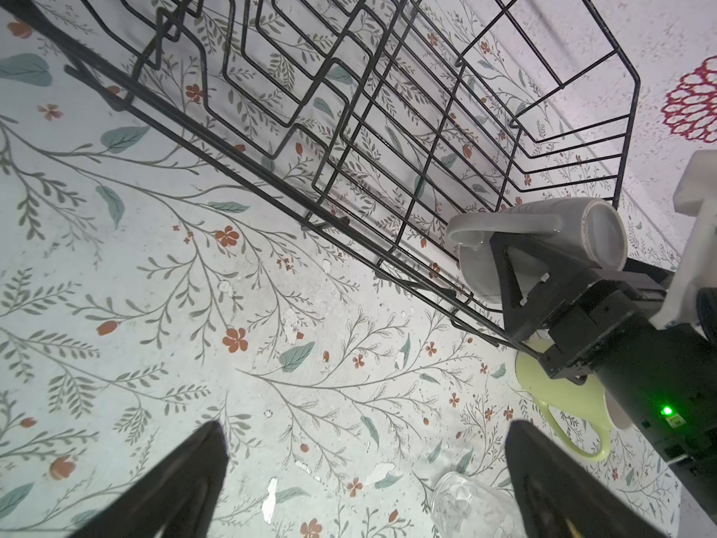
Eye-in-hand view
Prompt: From fingertips to the yellow-green mug, what's the distance (millimeters)? Digits only.
Response: 314

